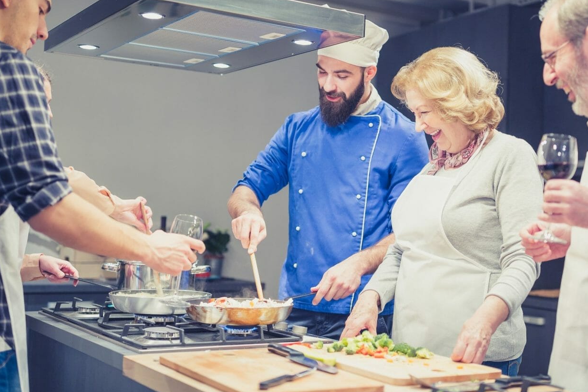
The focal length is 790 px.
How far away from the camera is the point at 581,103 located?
1.51 metres

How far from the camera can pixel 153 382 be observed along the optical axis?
1.52 m

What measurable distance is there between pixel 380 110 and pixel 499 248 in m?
0.80

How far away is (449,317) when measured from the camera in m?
1.91

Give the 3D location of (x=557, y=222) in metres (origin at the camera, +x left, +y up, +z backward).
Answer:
(-0.46, -0.05, -1.35)

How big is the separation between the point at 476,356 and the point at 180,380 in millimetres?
604

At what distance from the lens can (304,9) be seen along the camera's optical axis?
1.89 metres

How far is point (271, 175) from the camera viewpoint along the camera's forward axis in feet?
9.16

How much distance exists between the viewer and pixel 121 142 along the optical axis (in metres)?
4.53

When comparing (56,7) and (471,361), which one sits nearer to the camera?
(471,361)

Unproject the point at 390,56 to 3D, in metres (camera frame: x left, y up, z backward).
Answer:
(-0.62, 0.90, -5.02)

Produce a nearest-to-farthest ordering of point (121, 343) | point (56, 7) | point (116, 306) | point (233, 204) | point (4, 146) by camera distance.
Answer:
point (4, 146) → point (121, 343) → point (116, 306) → point (233, 204) → point (56, 7)

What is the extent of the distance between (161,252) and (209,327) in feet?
1.51

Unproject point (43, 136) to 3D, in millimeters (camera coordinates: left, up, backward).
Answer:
(437, 105, -1418)

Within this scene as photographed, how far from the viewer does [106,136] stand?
4495 mm

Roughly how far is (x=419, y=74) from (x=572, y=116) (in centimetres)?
232

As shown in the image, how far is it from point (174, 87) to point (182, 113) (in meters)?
0.16

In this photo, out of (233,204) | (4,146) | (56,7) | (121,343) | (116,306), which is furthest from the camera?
(56,7)

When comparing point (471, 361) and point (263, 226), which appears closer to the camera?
point (471, 361)

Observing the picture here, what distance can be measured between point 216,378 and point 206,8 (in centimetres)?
84

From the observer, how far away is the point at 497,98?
204cm

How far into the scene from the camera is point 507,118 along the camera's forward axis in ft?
13.6
